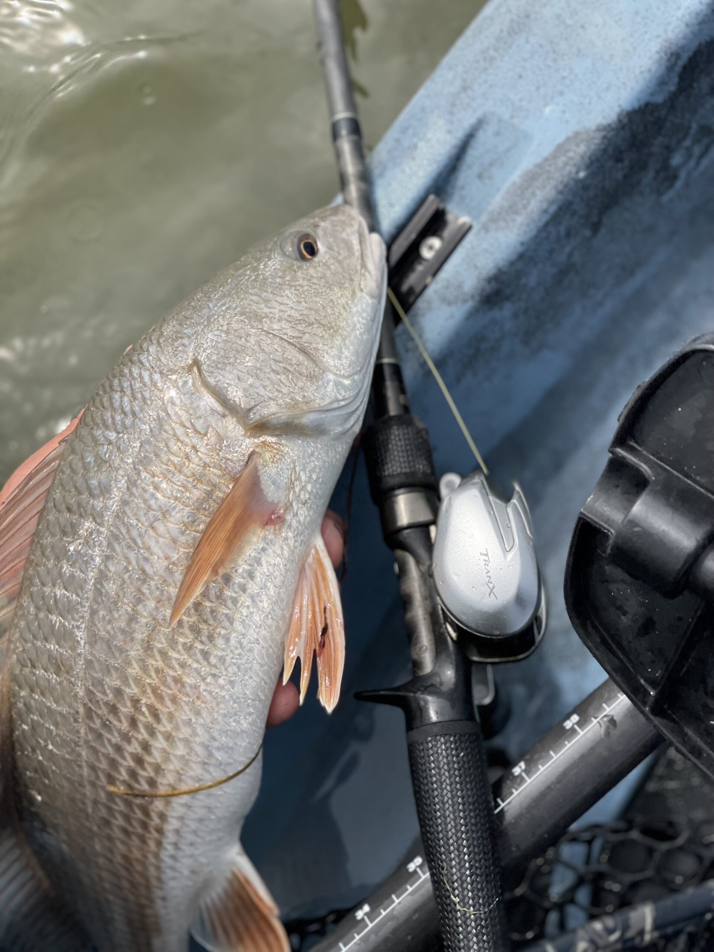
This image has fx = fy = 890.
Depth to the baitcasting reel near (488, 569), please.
34.3 cm

